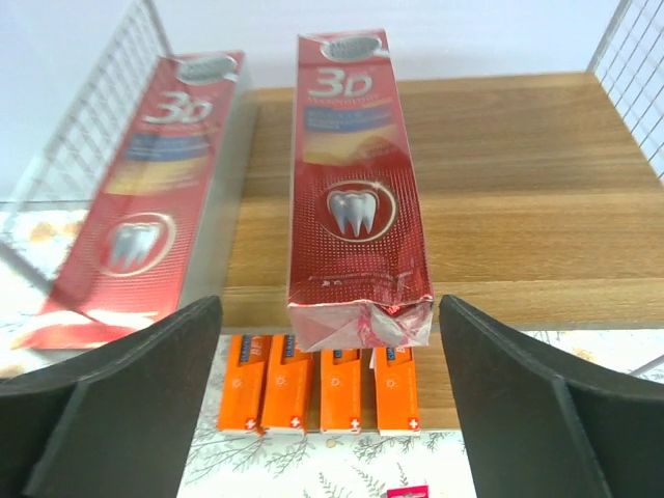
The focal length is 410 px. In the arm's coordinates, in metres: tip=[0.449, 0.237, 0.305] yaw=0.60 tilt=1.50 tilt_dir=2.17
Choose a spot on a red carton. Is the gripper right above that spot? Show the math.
Red carton: pixel (360, 291)
Spot straight below the gripper: (328, 306)
Offset right in the picture ~ 0.012 m
Offset up in the picture ~ 0.003 m
Picture right, in the arm's axes = (cos(yaw), sin(yaw)) = (cos(0.60), sin(0.60)) = (0.825, 0.565)
Picture up, in the arm's axes = (-sin(yaw), cos(yaw)) = (-0.565, 0.825)
Move = offset right * picture right + offset up * picture up = 0.012 * (0.825, 0.565) + 0.003 * (-0.565, 0.825) = (0.008, 0.009) m
Goal = tip + move = (0.449, 0.237) + (0.008, 0.009) = (0.457, 0.246) m
Length of the move = sqrt(0.008**2 + 0.009**2) = 0.012 m
Lined up (within 0.02 m)? 0.012 < 0.02, so yes
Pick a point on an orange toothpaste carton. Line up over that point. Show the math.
Orange toothpaste carton: pixel (292, 365)
Spot straight below the gripper: (328, 306)
Offset right in the picture ~ -0.053 m
Offset up in the picture ~ 0.066 m (measured in the arm's xy plane; from this camera angle, the point appears below the landing spot)
Picture right, in the arm's axes = (cos(yaw), sin(yaw)) = (cos(0.60), sin(0.60)) = (0.825, 0.565)
Picture up, in the arm's axes = (-sin(yaw), cos(yaw)) = (-0.565, 0.825)
Move = offset right * picture right + offset up * picture up = -0.053 * (0.825, 0.565) + 0.066 * (-0.565, 0.825) = (-0.081, 0.025) m
Goal = tip + move = (0.449, 0.237) + (-0.081, 0.025) = (0.368, 0.262) m
Length of the move = sqrt((-0.081)**2 + 0.025**2) = 0.085 m
Lined up already (within 0.02 m)? 0.085 >= 0.02, so no
